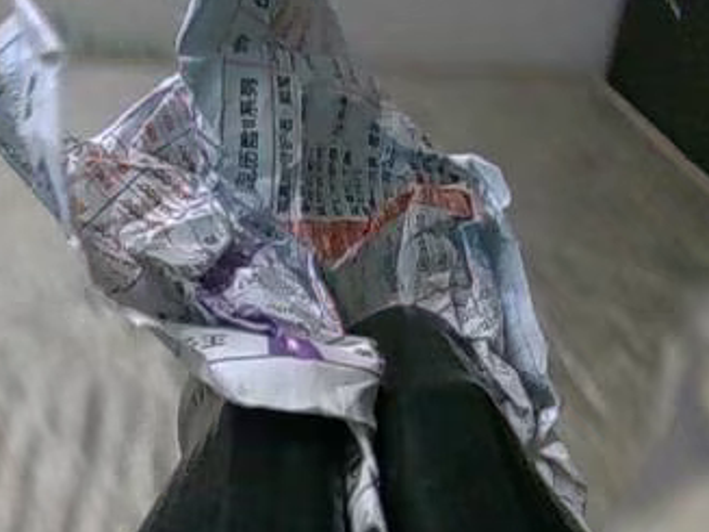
Q: I want to know how far the spot at pixel (337, 478) is from the camera.
A: 64 mm
Q: I want to know how far the spot at pixel (363, 331) is from the camera.
A: 88 mm
Q: I want to know how far the spot at pixel (627, 300) is from the camera.
A: 864 mm
Q: I want to know how far the spot at pixel (627, 179) is from the camera.
A: 1081 mm
Q: I want to know how far the spot at pixel (16, 259) is from the camera.
A: 813 mm
